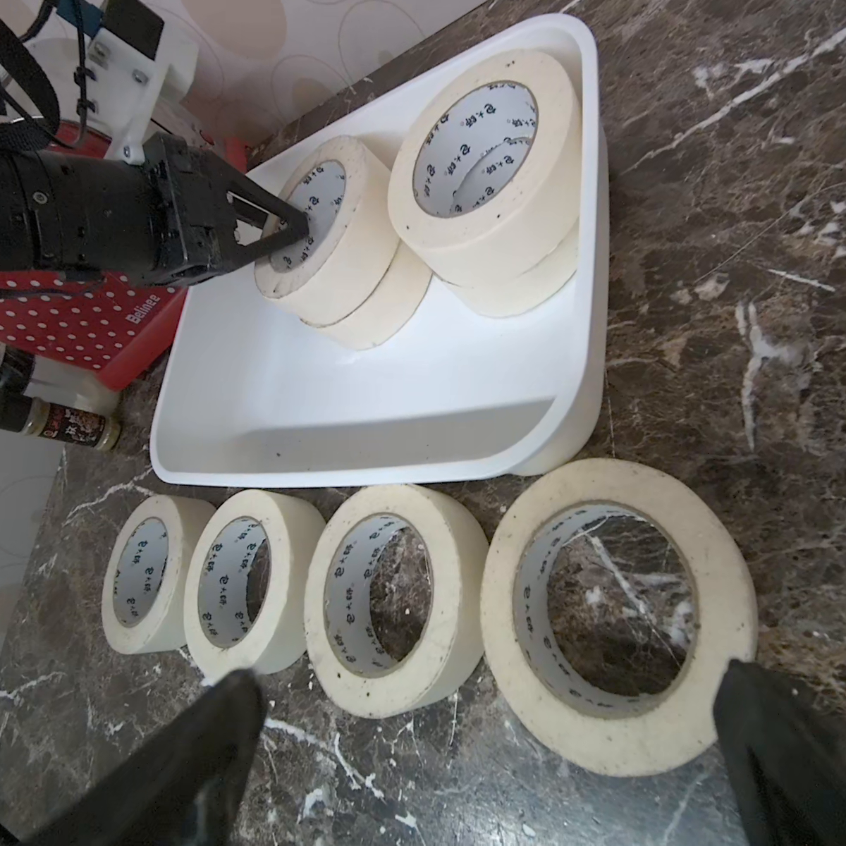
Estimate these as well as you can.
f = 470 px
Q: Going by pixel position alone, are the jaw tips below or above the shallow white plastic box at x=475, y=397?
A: below
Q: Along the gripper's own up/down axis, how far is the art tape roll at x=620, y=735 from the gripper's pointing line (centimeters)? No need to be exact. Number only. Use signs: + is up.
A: -10
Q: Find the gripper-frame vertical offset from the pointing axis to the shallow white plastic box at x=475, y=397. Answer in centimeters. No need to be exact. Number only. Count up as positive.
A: -4
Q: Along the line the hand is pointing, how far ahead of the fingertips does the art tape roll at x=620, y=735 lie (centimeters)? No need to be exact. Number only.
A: 5
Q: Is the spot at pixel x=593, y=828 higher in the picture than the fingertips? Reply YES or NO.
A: NO
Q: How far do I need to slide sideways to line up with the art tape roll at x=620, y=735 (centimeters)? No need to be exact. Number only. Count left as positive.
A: -5
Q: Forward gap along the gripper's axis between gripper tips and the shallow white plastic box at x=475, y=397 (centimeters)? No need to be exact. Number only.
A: 22
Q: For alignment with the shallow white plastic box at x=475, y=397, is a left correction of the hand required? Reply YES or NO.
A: YES
